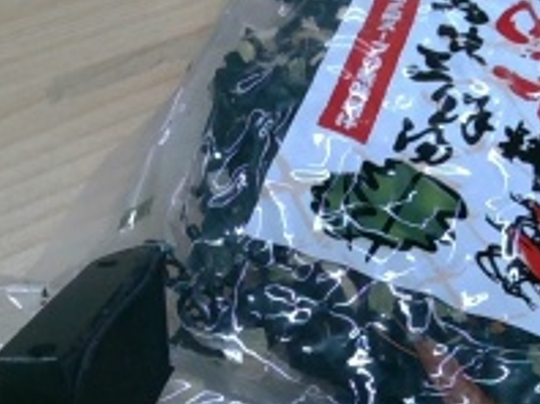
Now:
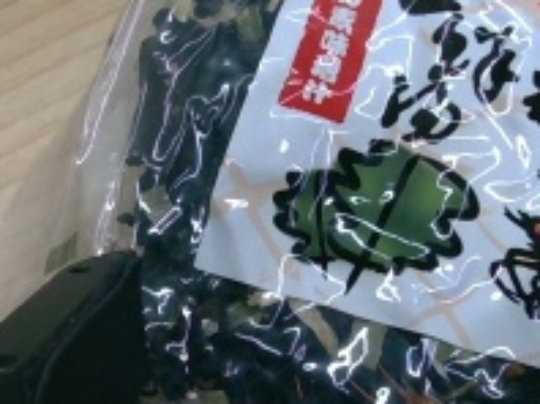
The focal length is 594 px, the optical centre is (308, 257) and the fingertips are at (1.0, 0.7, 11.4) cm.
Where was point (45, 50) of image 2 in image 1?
[125, 120]
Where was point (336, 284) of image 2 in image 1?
[359, 254]
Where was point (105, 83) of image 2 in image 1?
[185, 95]
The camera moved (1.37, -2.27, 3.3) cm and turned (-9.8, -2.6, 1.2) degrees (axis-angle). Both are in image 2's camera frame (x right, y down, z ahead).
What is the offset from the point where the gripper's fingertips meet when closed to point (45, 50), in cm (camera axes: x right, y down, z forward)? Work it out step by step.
Same point in image 1: (125, 120)
Lens distortion: small
With the camera's turn undone = (125, 120) rotated by (9.8, 2.6, -1.2) degrees = (141, 14)
Shift in x = 141 - 45 = 96 px
Pixels from centre = 141 - 308 = -167 px
Depth = (focal length * move right - pixels from centre * move ahead) / shift = (594 * 1.37 - (-167) * 3.3) / 96 = (813.78 - (-551.1)) / 96 = 1364.88 / 96 = 14.2 cm
Right of the camera = (x - centre x) * depth / focal length = (45 - 308) * 14.2 / 594 = -6.3 cm
Down from the camera = (y - centre y) * depth / focal length = (50 - 257) * 14.2 / 594 = -4.9 cm
Offset = (right, down, depth) - fingertips = (-6.3, -4.9, 14.2) - (1.0, 0.7, 11.4) = (-7.3, -5.6, 2.8) cm
Between the fingers? no
